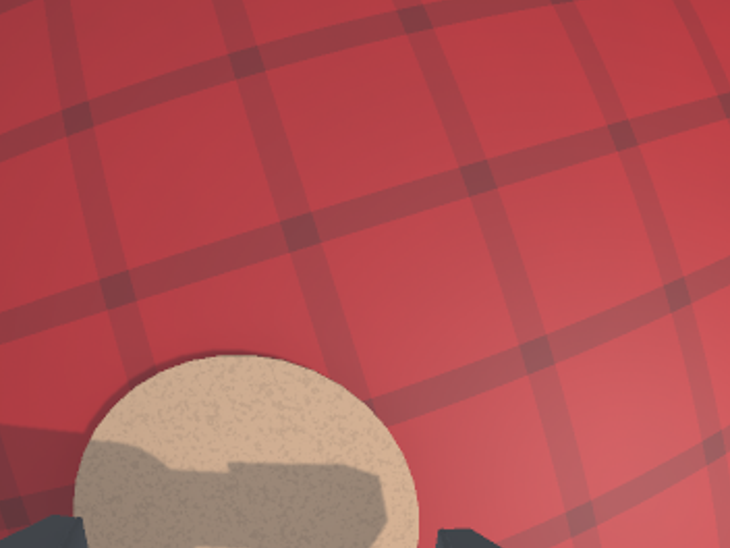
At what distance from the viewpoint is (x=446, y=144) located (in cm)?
18.2

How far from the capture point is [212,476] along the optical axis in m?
0.161

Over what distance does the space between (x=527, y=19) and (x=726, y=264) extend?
11.4 centimetres

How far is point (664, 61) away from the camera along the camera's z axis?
0.643ft

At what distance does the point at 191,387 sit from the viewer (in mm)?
163

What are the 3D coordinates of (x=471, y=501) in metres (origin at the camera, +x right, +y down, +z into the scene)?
(0.034, 0.070, 0.172)

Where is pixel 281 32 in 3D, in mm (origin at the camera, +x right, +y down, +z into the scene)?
(-27, -78, 180)

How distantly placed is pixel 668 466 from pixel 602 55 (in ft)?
0.478

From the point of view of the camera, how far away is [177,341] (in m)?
0.168

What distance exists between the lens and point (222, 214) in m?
0.173

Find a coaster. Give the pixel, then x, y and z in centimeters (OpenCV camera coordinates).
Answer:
[245, 503], at (-3.4, 6.7, 16.1)

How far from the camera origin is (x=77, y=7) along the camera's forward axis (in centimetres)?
17.4

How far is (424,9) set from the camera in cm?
18.7
